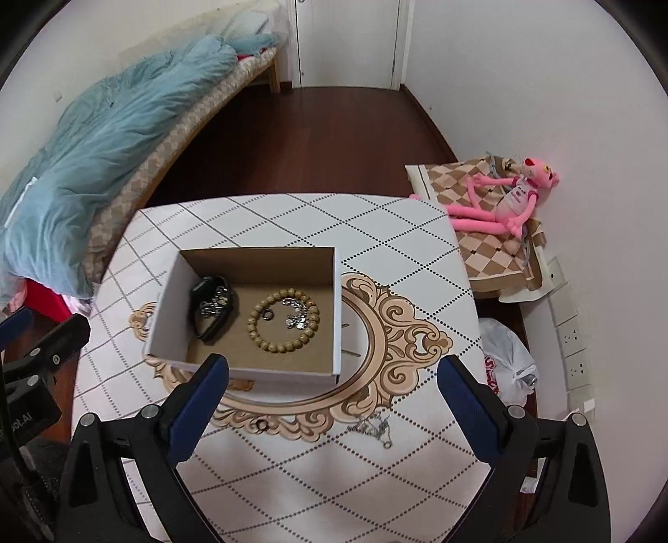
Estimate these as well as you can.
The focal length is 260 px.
which farther pixel [340, 154] vs the white plastic bag at [505, 359]: Pixel [340, 154].
pixel [349, 161] to the patterned table at [292, 480] depth separation: 37.8 in.
the open cardboard box at [338, 292] depth from viewpoint: 8.7 in.
pixel [522, 243] camera depth: 24.2 in.
less depth (pixel [394, 215] vs pixel [129, 394]): Pixel [129, 394].
pixel [177, 102] camera depth: 21.5 in.
